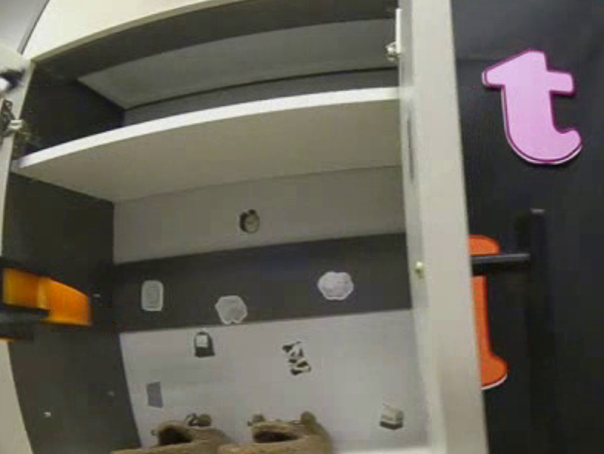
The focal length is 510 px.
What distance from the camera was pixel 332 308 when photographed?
78.5cm

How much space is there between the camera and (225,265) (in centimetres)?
83.4

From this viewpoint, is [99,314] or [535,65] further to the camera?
[535,65]

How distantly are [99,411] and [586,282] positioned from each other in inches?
37.36

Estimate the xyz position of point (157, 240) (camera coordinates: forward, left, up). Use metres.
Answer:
(0.865, 0.262, -0.019)

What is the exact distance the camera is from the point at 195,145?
613 mm

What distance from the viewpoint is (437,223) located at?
0.178 m

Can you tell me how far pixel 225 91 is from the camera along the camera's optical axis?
2.878 feet

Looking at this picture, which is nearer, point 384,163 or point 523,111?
point 384,163

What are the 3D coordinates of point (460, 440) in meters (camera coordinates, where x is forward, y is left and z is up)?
(0.162, -0.056, -0.091)

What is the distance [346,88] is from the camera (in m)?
0.832

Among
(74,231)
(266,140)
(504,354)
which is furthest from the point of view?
(504,354)

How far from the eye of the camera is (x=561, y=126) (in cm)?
94.1

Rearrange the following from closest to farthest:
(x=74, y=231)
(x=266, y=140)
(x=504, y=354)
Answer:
(x=266, y=140) → (x=74, y=231) → (x=504, y=354)

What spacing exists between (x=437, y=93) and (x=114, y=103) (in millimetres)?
815

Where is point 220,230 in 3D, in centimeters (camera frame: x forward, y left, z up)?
(84.7, 14.1, -0.2)

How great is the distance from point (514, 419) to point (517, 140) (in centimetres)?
65.9

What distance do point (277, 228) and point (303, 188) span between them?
8.5 cm

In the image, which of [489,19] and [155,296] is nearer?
[155,296]

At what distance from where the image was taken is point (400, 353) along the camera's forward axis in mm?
750

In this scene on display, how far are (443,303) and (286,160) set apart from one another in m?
0.577

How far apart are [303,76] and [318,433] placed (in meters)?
0.643

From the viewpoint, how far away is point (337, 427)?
2.455ft
